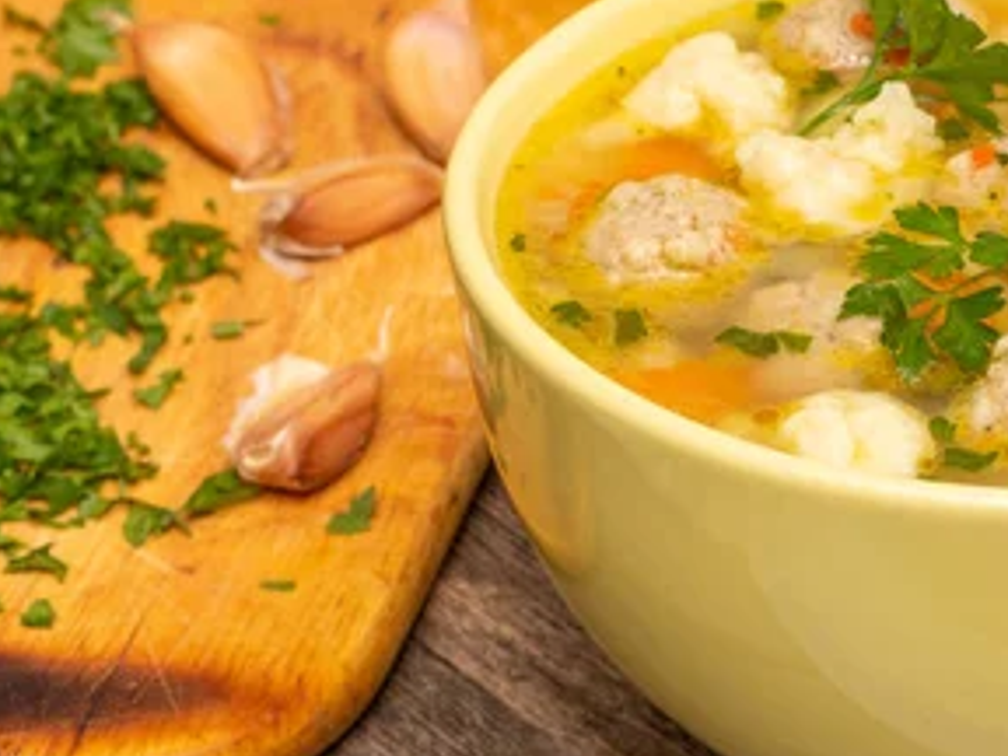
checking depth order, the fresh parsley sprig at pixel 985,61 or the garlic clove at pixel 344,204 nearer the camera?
The fresh parsley sprig
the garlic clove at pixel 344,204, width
1.4 cm
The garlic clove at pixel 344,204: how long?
2.9 cm
